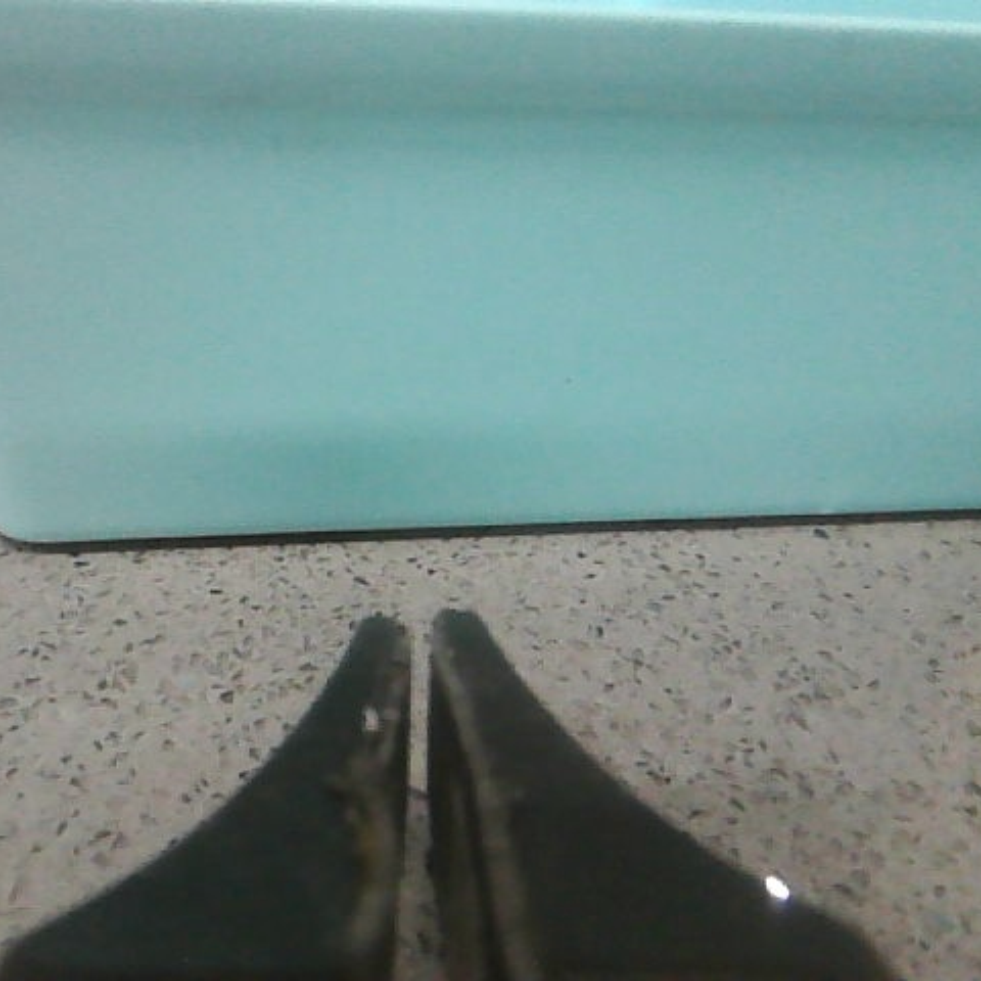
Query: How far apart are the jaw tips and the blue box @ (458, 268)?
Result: approximately 78 mm
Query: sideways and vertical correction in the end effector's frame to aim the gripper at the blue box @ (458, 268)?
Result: right 8 mm / up 42 mm
